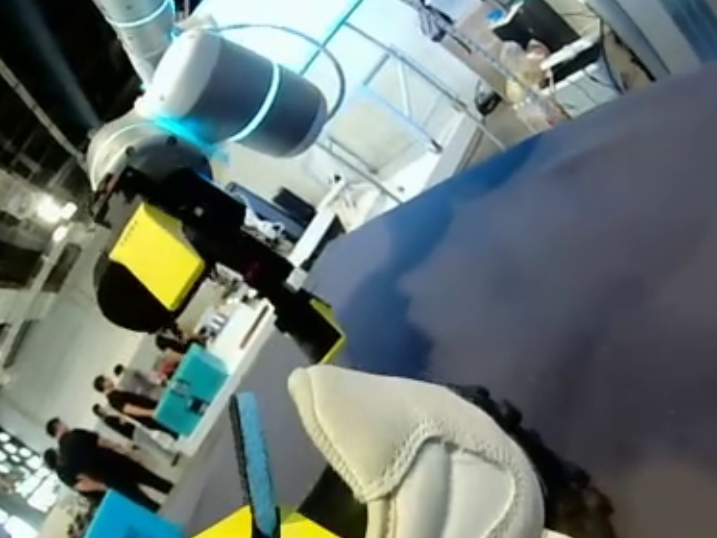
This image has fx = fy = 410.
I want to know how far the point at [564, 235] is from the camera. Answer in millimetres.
~248 mm
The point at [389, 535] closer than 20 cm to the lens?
yes
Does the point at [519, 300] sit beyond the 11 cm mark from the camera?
yes
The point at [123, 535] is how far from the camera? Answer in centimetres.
~39.5 cm
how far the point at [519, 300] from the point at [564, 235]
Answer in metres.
~0.055 m
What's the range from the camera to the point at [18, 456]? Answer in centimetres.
~467.3 cm
